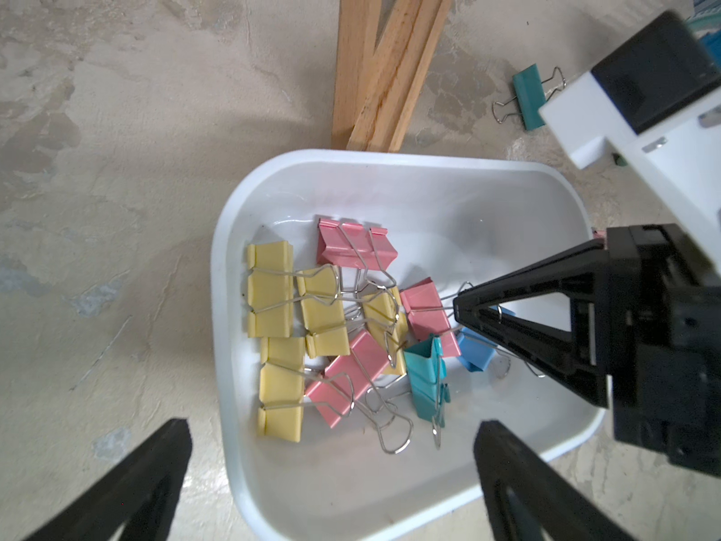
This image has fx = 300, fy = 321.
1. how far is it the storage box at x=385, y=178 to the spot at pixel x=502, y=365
approx. 7.0 inches
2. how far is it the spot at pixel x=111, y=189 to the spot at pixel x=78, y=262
approx. 1.5 inches
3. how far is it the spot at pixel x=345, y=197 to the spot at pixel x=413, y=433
approx. 6.0 inches
